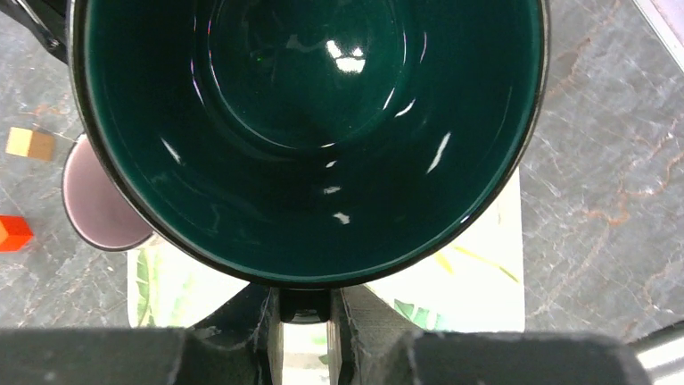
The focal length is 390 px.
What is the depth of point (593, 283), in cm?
26.5
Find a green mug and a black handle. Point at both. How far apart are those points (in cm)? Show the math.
Green mug: at (309, 127), depth ≈ 13.0 cm
Black handle: at (41, 20), depth ≈ 30.9 cm
Gap in the image plane ≈ 25.2 cm
Depth gap = 30.9 - 13.0 = 17.9 cm
Distance = √(gap in the image plane² + depth gap²) = √(25.2² + 17.9²) = 30.9 cm
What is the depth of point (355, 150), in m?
0.127
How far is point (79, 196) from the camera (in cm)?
26.2
